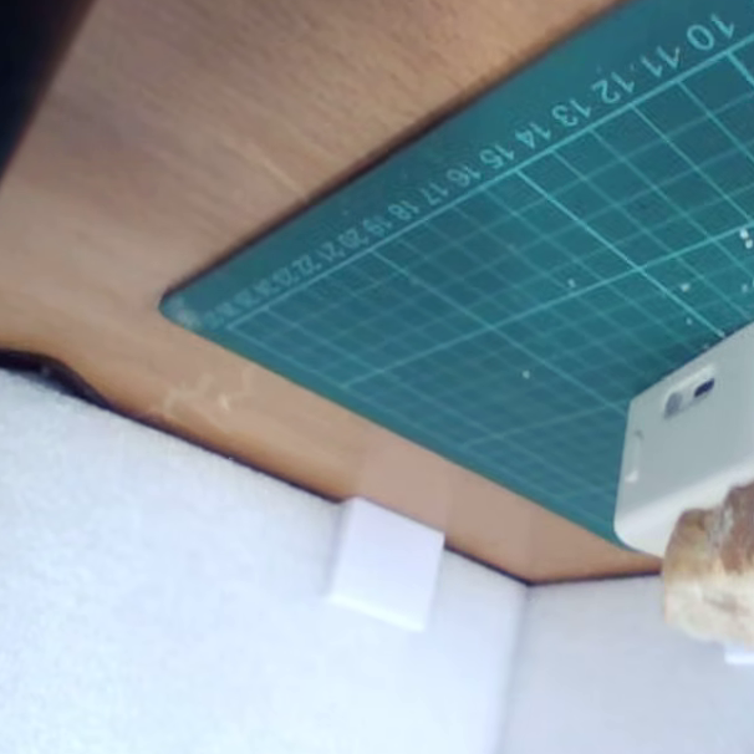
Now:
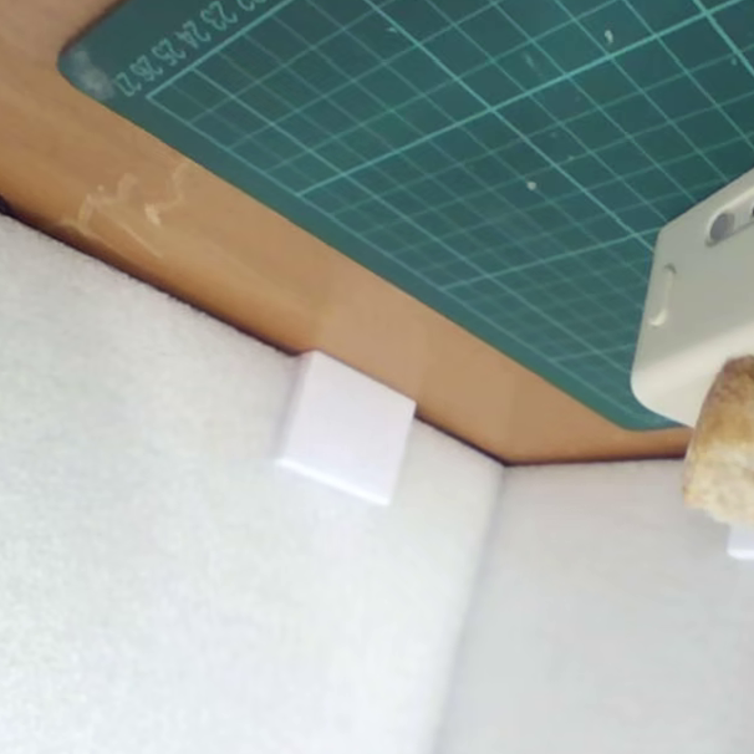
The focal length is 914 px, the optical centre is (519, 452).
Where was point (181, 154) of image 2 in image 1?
[250, 362]
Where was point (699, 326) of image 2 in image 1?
[660, 484]
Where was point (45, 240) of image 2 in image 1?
[135, 427]
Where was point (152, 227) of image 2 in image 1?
[223, 410]
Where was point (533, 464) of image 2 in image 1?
[552, 583]
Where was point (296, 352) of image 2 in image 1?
[340, 500]
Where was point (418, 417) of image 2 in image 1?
[447, 547]
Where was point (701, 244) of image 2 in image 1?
[659, 416]
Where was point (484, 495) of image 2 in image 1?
[510, 612]
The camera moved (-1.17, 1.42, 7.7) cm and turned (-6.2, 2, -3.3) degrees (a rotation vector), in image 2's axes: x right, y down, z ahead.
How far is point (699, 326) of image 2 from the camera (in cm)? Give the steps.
Match in image 1: (660, 484)
Lens distortion: small
Without the rotation = (660, 484) rotated by (6.2, -2, 3.3) degrees = (628, 392)
Shift in x = 628 - 699 = -71 px
Pixels from centre = 628 - 519 = 109 px
Depth = (focal length * move right - pixels from centre * move ahead) / shift = (914 * (-1.17) - 109 * 7.7) / (-71) = (-1069.38 - 839.3) / (-71) = -1908.68 / (-71) = 26.9 cm
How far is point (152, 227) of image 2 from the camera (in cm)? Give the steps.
Match in image 1: (223, 410)
Lens distortion: small
Without the rotation = (223, 410) rotated by (6.2, -2, 3.3) degrees = (189, 290)
Shift in y = 290 - 227 = 63 px
Pixels from centre = 290 - 452 = -162 px
Depth = (focal length * move down - pixels from centre * move ahead) / shift = (914 * 1.42 - (-162) * 7.7) / 63 = (1297.88 - (-1247.4)) / 63 = 2545.28 / 63 = 40.4 cm
